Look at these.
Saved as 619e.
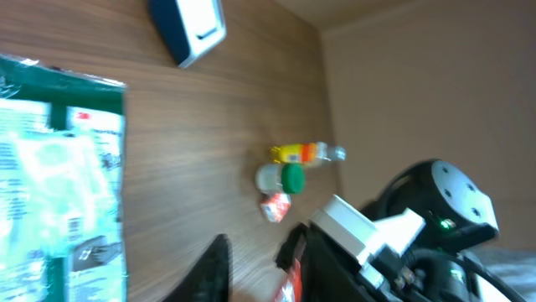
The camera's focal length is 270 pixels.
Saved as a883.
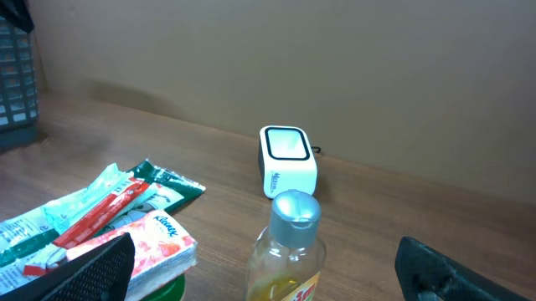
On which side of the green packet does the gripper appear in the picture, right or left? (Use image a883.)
Right
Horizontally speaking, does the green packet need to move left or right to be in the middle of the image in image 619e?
Right
